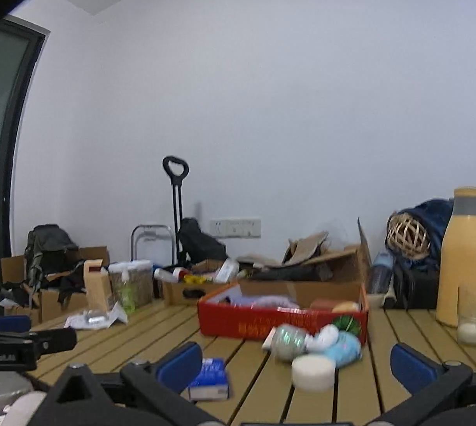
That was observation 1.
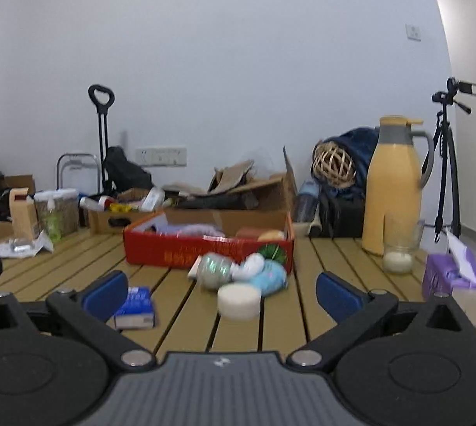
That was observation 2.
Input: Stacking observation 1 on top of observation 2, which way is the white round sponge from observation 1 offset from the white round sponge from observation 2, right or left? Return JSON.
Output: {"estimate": "right"}
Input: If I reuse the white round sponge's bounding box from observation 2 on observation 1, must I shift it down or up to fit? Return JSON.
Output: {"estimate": "down"}
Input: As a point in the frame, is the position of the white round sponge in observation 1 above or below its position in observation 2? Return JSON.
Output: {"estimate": "below"}
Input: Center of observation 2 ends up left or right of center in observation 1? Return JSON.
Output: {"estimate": "right"}
